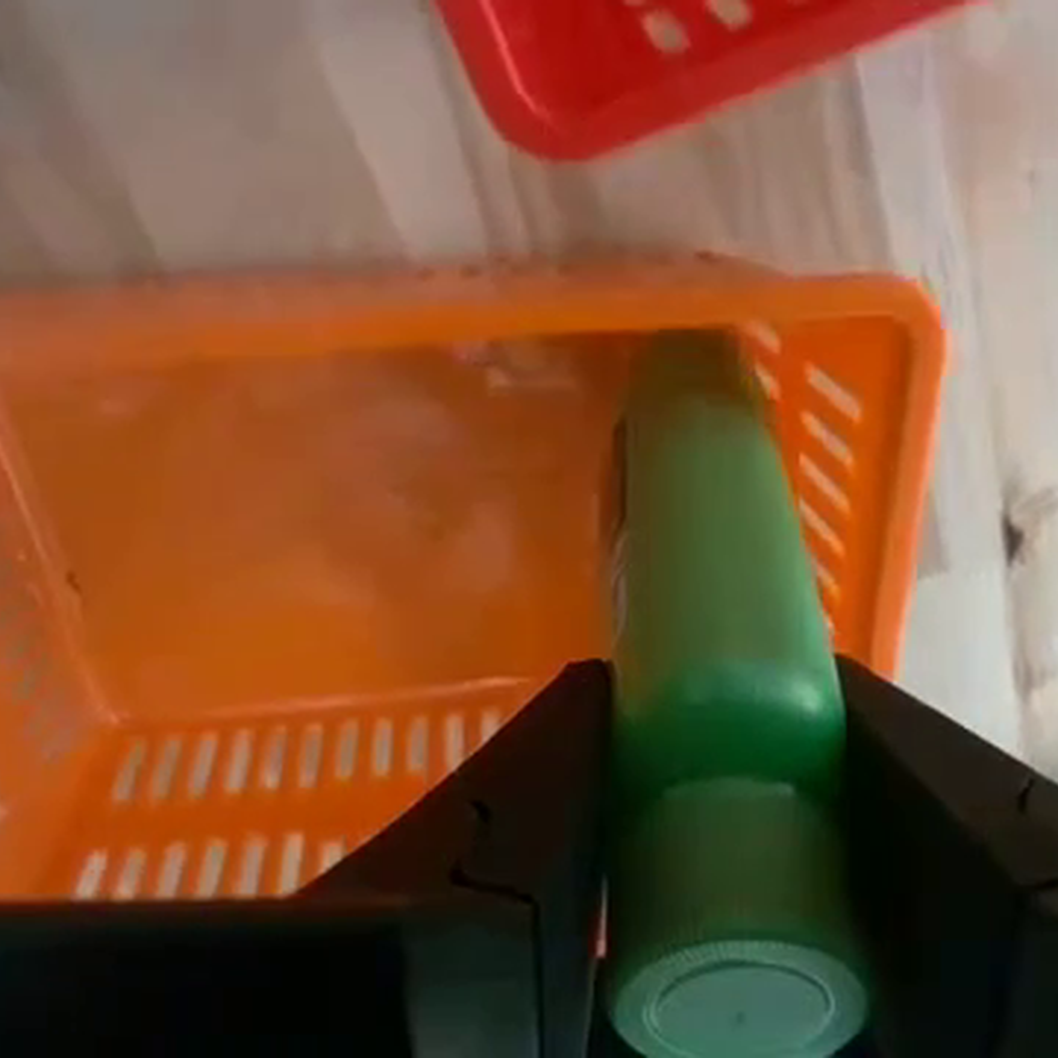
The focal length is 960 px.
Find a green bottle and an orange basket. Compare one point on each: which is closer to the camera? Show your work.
Green bottle: at (739, 980), depth ≈ 7.3 cm
Orange basket: at (136, 562), depth ≈ 17.3 cm
Compare the depths: 7.3 < 17.3
Closer: green bottle
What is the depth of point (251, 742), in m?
0.190
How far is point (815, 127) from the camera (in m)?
0.149
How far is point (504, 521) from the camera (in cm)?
17.7
